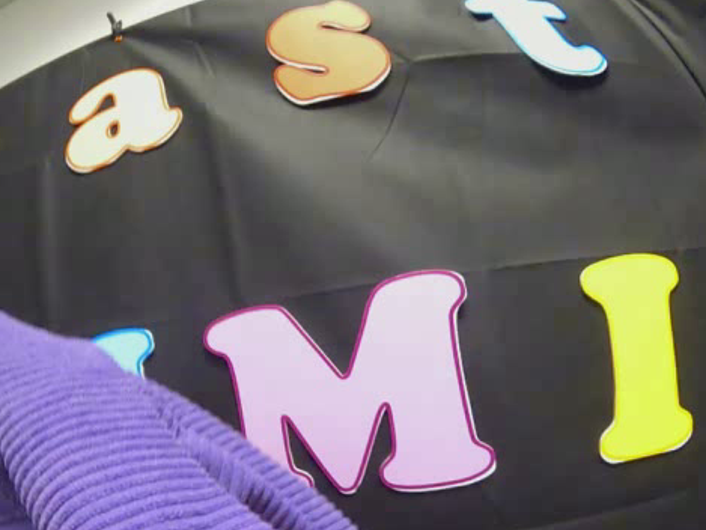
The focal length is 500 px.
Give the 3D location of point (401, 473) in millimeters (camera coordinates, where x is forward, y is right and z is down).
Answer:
(527, 69, 275)

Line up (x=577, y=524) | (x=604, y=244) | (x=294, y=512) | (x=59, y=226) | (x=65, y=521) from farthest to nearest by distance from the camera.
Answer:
(x=59, y=226) → (x=604, y=244) → (x=577, y=524) → (x=294, y=512) → (x=65, y=521)

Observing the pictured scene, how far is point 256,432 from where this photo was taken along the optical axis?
55.5cm

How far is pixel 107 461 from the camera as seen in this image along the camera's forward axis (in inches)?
3.29

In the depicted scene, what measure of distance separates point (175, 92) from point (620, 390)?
83.6cm

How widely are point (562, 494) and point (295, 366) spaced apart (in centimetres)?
39.1

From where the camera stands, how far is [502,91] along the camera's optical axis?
69.8 centimetres

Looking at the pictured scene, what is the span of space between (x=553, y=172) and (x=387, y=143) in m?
0.240

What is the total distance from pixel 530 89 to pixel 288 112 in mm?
390

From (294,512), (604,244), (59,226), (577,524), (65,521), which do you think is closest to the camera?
(65,521)

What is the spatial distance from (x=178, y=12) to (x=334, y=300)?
0.762 metres

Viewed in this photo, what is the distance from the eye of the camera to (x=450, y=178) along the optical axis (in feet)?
2.130

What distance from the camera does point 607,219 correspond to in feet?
2.002

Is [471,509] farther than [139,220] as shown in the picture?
No

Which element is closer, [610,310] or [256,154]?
[610,310]

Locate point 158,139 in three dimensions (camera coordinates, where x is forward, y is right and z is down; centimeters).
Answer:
(71.8, -29.5, -24.5)

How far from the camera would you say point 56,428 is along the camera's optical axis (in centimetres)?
8.5

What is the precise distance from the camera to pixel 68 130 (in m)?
0.753

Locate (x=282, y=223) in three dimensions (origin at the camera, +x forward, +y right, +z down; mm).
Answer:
(643, -92, -64)

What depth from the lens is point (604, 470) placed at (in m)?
0.505

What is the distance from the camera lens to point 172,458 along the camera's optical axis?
9.4 centimetres

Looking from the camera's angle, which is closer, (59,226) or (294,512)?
(294,512)

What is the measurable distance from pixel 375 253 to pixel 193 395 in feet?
1.033
